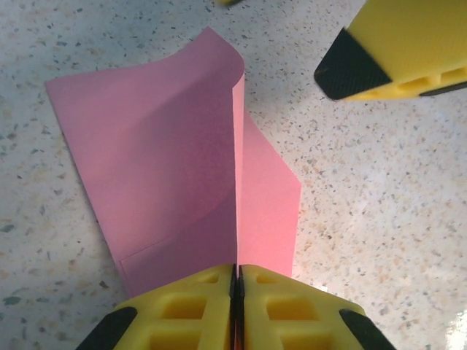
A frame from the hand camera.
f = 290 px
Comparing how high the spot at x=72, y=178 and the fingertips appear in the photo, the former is higher.
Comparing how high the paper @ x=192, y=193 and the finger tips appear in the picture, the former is higher.
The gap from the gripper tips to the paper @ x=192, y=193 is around 5 cm.
